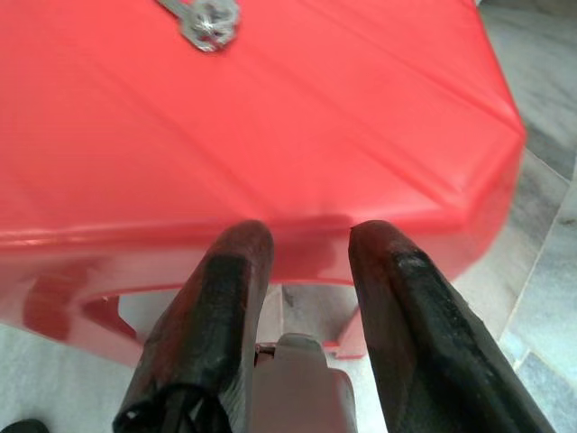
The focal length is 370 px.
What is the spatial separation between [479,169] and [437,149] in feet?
0.061

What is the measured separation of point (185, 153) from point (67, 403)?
0.518 metres

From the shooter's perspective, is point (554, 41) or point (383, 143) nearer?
point (383, 143)

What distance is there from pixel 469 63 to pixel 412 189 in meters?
0.073

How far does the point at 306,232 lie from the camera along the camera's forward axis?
0.465 ft

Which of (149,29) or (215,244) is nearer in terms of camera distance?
(215,244)

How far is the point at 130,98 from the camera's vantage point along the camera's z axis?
0.464ft

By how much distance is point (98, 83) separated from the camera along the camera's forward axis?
0.142 metres

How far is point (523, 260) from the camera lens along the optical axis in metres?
0.605

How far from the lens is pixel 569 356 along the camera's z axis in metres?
0.548

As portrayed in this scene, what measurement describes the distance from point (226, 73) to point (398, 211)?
9.0 centimetres

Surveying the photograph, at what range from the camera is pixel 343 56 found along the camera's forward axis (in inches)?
6.34

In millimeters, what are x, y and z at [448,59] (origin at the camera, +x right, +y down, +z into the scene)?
(75, -71, 168)

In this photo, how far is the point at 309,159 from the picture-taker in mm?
139

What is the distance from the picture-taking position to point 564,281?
23.37 inches

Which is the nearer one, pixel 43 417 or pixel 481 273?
pixel 43 417

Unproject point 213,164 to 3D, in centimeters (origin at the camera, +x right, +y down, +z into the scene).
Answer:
(-2.8, -1.8, 13.6)

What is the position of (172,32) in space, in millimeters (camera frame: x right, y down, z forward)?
(-49, -76, 152)

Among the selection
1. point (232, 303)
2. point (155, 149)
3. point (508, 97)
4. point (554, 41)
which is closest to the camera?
point (232, 303)

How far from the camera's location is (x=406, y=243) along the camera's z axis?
3.04 inches

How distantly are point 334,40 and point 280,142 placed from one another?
0.199ft

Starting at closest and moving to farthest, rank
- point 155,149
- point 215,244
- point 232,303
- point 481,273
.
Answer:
1. point 232,303
2. point 215,244
3. point 155,149
4. point 481,273

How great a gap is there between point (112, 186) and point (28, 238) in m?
0.033
